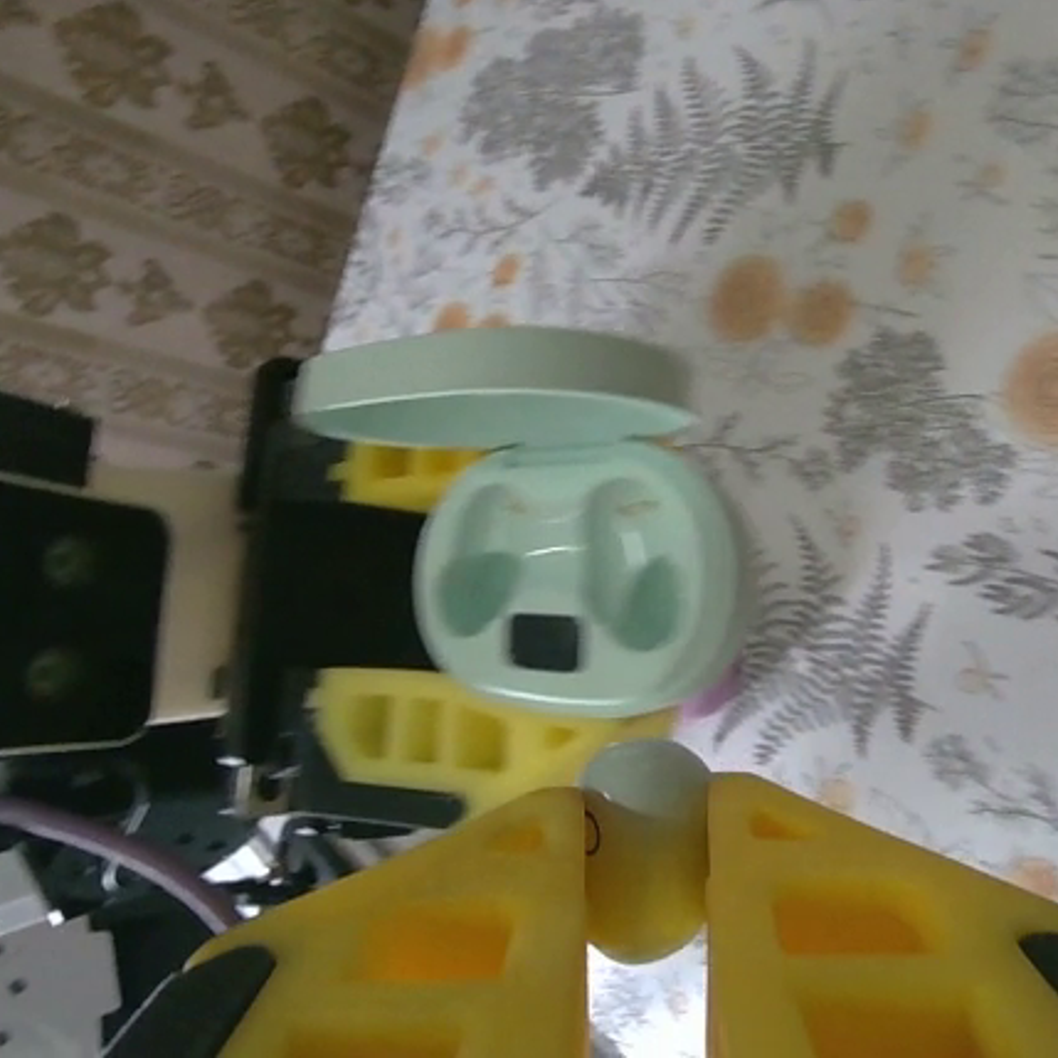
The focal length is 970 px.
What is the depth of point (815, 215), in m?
0.411
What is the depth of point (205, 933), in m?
0.430
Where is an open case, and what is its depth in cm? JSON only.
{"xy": [578, 578], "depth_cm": 14.2}
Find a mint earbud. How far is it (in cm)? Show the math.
Location: (647, 822)
Edges: (647, 741), (647, 960)
Size in pixels = 960 - 741 = 219 px
True size ≈ 2.0 cm
Distance = focal length · true size / size in pixels = 970 · 2.0 / 219 = 8.9 cm
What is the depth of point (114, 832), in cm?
26.0
